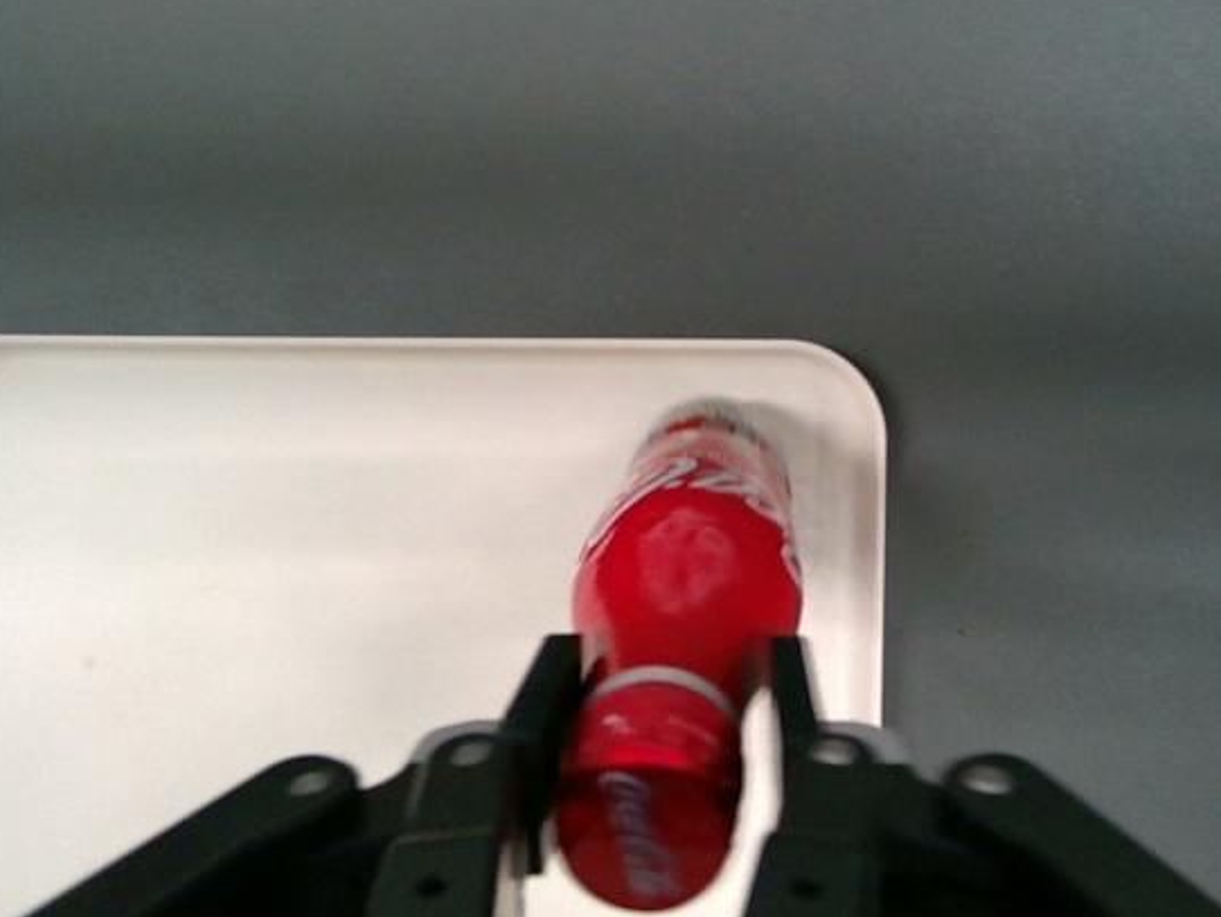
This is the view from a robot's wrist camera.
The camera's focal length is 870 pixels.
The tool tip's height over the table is 16 centimeters.
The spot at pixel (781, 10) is 0 centimeters above the table.
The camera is 32 centimeters above the table.
